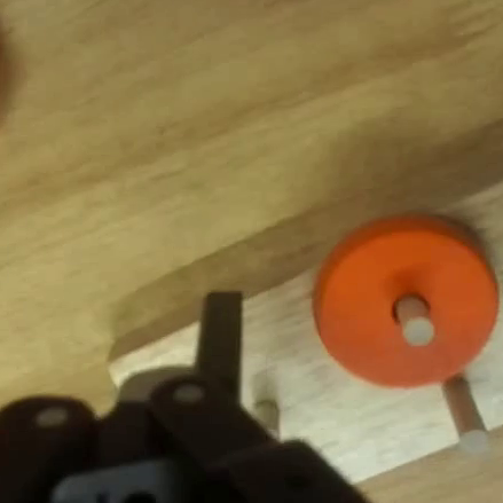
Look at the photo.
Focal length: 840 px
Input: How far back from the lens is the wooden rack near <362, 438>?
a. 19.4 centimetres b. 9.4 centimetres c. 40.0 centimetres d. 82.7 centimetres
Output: a
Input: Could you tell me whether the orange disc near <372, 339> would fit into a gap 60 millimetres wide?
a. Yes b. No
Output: a
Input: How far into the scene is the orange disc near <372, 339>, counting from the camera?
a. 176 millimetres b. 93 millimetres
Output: a
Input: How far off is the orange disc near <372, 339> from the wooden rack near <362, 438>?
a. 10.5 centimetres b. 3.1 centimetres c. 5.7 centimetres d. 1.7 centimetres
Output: b
